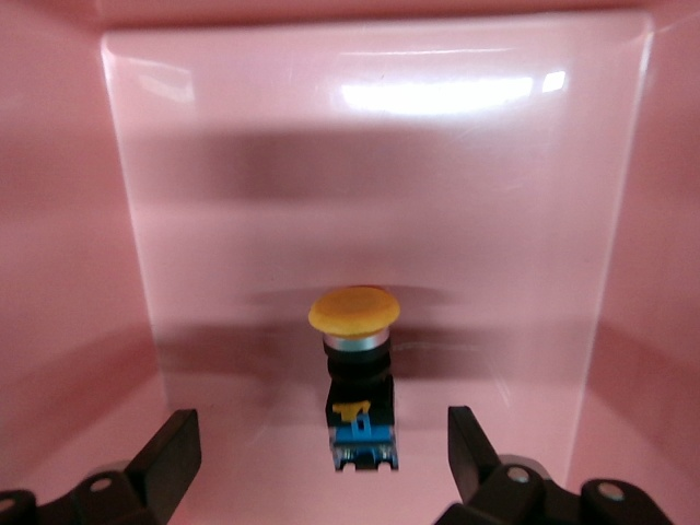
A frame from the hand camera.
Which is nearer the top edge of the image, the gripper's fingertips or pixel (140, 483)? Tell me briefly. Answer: The gripper's fingertips are nearer the top of the image than pixel (140, 483).
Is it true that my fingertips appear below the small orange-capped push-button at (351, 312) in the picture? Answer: Yes.
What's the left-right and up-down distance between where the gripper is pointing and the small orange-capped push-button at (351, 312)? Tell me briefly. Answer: About 1 cm right and 4 cm up.
